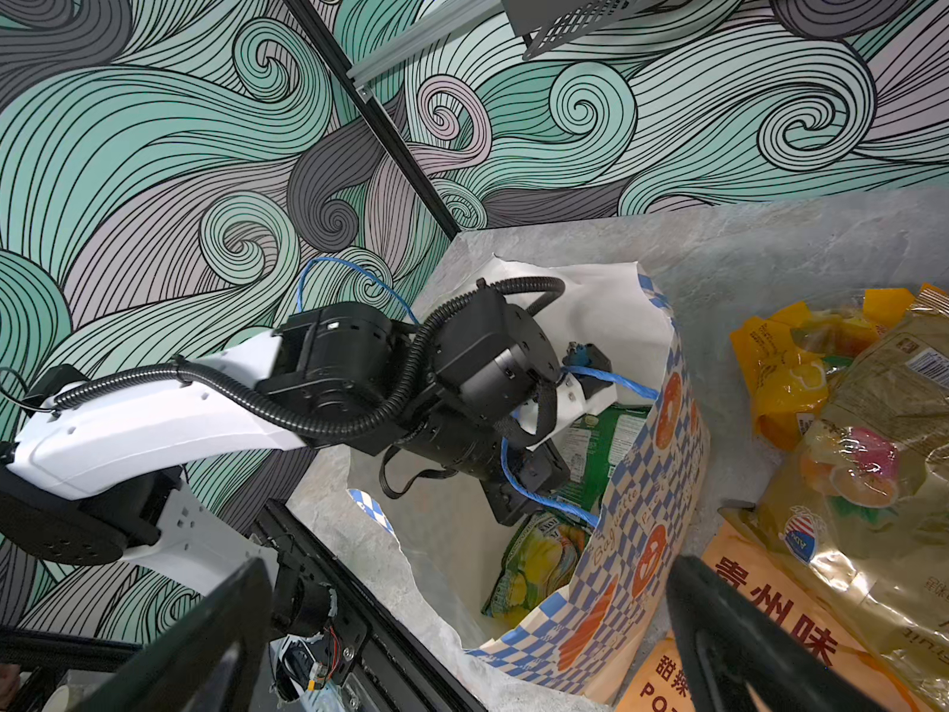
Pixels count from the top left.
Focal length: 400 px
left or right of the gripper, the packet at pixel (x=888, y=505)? Right
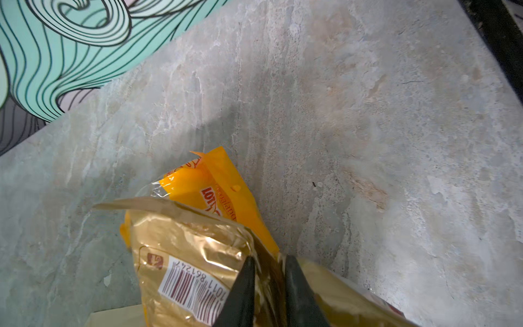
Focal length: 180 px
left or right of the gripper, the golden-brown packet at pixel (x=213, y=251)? Left
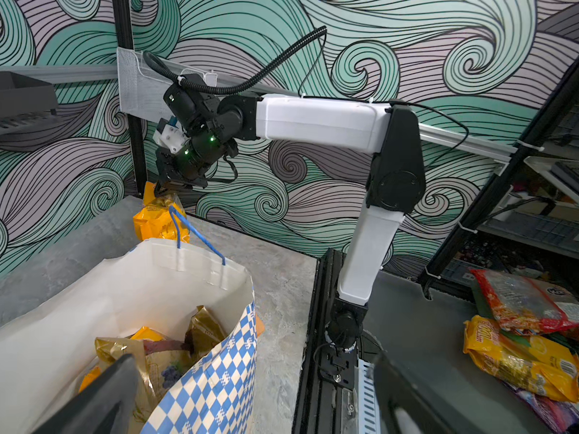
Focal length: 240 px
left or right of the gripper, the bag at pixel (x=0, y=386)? Left
